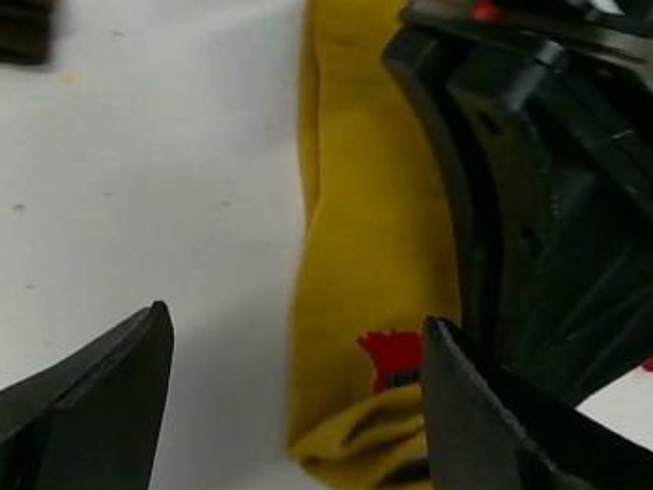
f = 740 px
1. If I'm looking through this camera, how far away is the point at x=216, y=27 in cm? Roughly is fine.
About 25cm.
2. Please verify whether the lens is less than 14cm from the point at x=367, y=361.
no
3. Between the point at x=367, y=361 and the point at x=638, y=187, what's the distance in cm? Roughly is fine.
Straight line: 10cm.
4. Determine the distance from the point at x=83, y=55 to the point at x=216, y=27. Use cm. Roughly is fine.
~5cm
